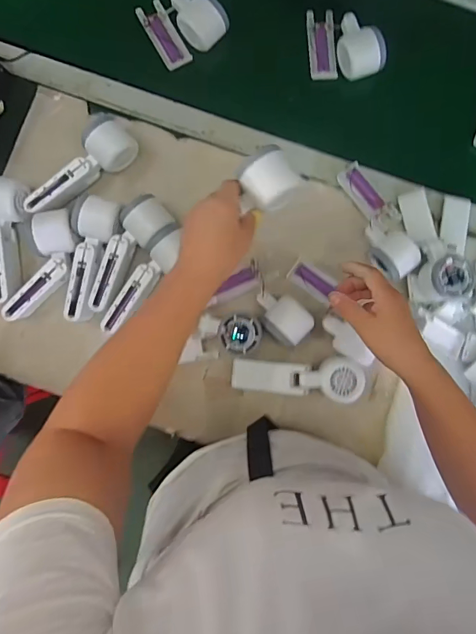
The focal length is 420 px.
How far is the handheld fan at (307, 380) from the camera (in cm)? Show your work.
Edges: (232, 365), (366, 384)
Real size ~ 18.3 cm
Size in pixels = sqrt((366 - 232)**2 + (384 - 365)**2) = 135 px
Distance = focal length * real size / size in pixels = 420 * 18.3 / 135 = 56.9 cm
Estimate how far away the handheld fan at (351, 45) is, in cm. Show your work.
Edges: (307, 45), (386, 45)
Real size ~ 11.6 cm
Size in pixels = 386 - 307 = 79 px
Distance = focal length * real size / size in pixels = 420 * 11.6 / 79 = 61.7 cm
